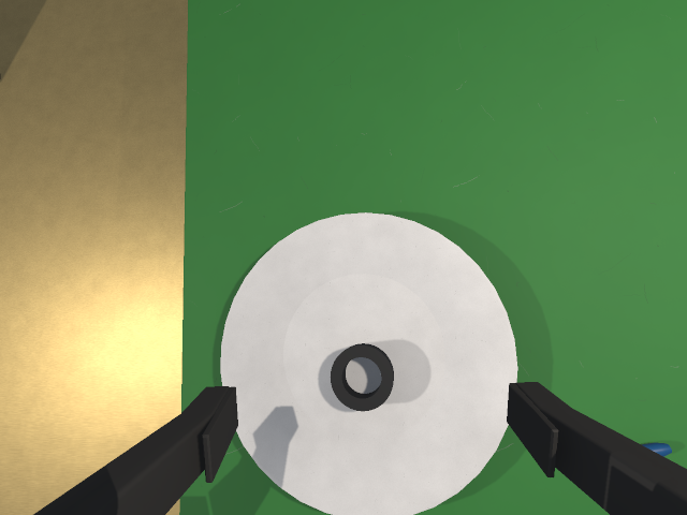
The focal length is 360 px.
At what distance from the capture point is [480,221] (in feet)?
1.043

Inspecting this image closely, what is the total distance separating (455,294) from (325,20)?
0.307m

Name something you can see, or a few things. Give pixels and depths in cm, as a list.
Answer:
- plate (395, 313): 31.3 cm

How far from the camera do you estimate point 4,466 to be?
1.161 m

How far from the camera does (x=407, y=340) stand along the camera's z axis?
308 millimetres

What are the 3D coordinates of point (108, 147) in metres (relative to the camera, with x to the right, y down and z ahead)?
(-0.838, -0.393, 1.291)

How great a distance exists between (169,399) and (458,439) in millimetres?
1080

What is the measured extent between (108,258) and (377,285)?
122.1 centimetres

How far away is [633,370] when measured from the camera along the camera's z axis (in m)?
0.282

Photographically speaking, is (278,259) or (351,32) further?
(351,32)

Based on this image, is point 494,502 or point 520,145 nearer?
point 494,502

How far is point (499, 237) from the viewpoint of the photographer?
0.313 metres

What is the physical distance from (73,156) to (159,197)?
399 mm

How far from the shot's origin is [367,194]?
1.108 feet

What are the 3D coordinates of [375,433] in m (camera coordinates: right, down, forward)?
(0.026, 0.147, 0.300)

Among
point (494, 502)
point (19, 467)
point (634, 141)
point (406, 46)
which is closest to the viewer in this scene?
point (494, 502)

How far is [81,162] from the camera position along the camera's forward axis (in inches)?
51.18

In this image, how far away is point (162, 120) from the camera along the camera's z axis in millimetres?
1273
